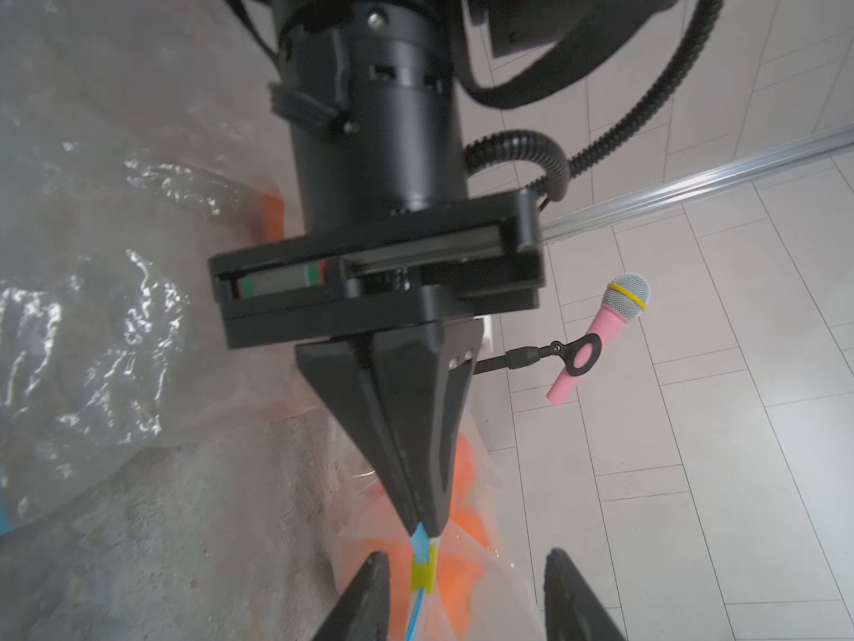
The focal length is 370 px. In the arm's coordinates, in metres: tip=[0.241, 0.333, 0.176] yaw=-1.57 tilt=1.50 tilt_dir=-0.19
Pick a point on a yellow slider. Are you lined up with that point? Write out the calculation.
Yellow slider: at (425, 568)
Going straight down, the gripper lands at: (36, 627)
Error right in the picture ~ 0.041 m
Error up in the picture ~ 0.019 m
Picture right, in the arm's axes = (cos(yaw), sin(yaw)) = (cos(-1.57), sin(-1.57)) = (0.001, -1.000)
Picture up, in the arm's axes = (-sin(yaw), cos(yaw)) = (1.000, 0.001)
Move = error right * picture right + error up * picture up = 0.041 * (0.001, -1.000) + 0.019 * (1.000, 0.001) = (0.019, -0.041) m
New position = tip + move = (0.241, 0.333) + (0.019, -0.041) = (0.260, 0.292) m
Length of the move = sqrt(0.019**2 + (-0.041)**2) = 0.045 m
Lined up (within 0.02 m)? 0.045 >= 0.02, so no
